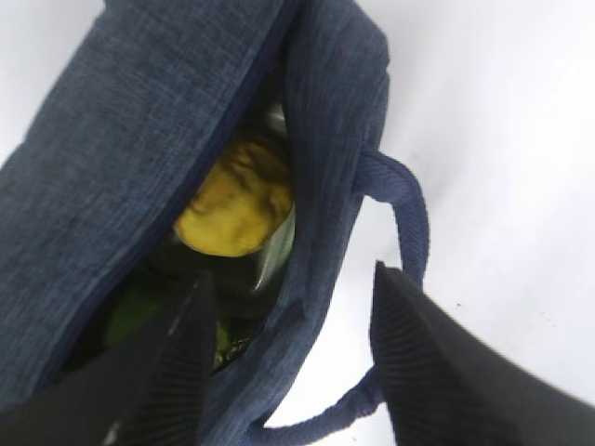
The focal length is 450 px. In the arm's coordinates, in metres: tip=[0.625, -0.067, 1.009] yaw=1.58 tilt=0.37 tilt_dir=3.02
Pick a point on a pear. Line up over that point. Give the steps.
Pear: pixel (237, 209)
Going straight down, the gripper lands at: (274, 224)
Gap right in the picture: about -0.020 m
Gap up in the picture: about 0.019 m
Picture right, in the arm's axes = (cos(yaw), sin(yaw)) = (cos(1.58), sin(1.58)) = (-0.009, 1.000)
Picture up, in the arm's axes = (-sin(yaw), cos(yaw)) = (-1.000, -0.009)
Move = gap right * picture right + gap up * picture up = -0.020 * (-0.009, 1.000) + 0.019 * (-1.000, -0.009) = (-0.019, -0.020) m
Target = tip + move = (0.625, -0.067) + (-0.019, -0.020) = (0.606, -0.087) m
Distance to move = sqrt((-0.019)^2 + (-0.020)^2) = 0.028 m
Lined up to begin with (within 0.02 m)? 0.028 >= 0.02, so no
